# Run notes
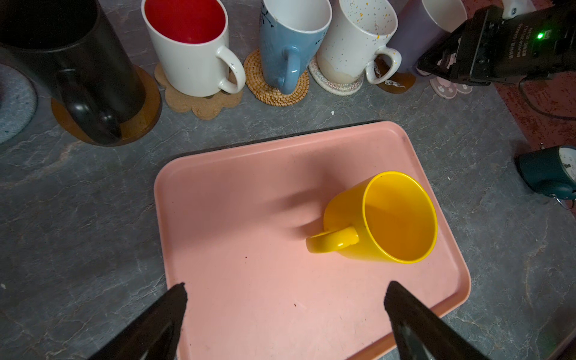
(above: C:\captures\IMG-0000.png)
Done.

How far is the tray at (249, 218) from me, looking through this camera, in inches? Around 9.9 inches.
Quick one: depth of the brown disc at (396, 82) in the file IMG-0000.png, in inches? The depth is 14.8 inches.
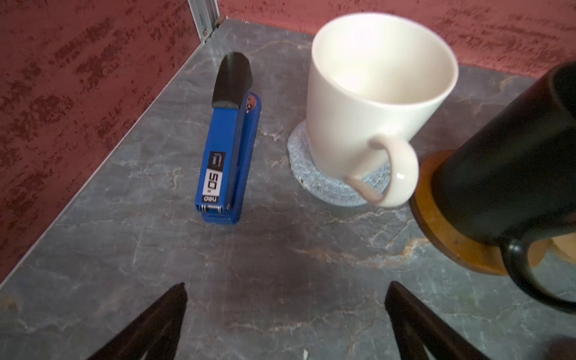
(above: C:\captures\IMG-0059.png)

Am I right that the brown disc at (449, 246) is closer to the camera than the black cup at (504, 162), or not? no
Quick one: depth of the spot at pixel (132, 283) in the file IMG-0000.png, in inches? Around 8.2 inches.
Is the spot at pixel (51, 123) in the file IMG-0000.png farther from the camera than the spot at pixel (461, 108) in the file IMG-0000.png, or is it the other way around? The spot at pixel (461, 108) in the file IMG-0000.png, it's more distant.
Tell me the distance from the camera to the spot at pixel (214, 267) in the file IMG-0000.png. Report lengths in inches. Maybe 9.0 inches.
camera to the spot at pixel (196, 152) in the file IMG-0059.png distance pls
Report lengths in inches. It's about 8.6 inches away.
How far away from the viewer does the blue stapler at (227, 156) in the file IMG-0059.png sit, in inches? Close to 6.5 inches.
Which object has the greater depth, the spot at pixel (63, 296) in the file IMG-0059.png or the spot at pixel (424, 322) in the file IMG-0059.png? It would be the spot at pixel (63, 296) in the file IMG-0059.png.
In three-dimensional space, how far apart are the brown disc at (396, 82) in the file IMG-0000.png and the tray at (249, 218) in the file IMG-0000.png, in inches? Roughly 13.8 inches.
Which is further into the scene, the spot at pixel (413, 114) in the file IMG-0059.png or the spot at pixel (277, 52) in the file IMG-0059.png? Probably the spot at pixel (277, 52) in the file IMG-0059.png.
